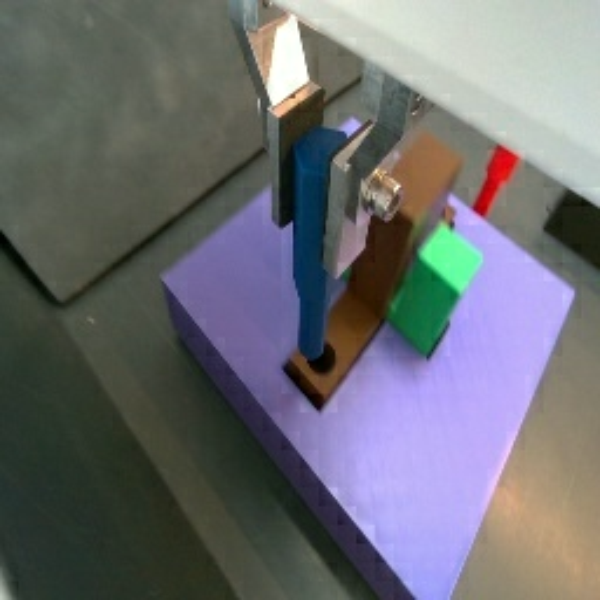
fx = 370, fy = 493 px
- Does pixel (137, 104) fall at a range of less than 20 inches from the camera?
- yes
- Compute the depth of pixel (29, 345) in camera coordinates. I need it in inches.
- ~11.4 inches
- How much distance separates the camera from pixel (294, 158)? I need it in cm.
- ~13.8 centimetres
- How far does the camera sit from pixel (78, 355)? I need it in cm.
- ~29.0 centimetres
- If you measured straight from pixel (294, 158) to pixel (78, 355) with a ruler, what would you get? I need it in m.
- ~0.241 metres
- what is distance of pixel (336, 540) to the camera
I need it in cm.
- ~23.9 centimetres
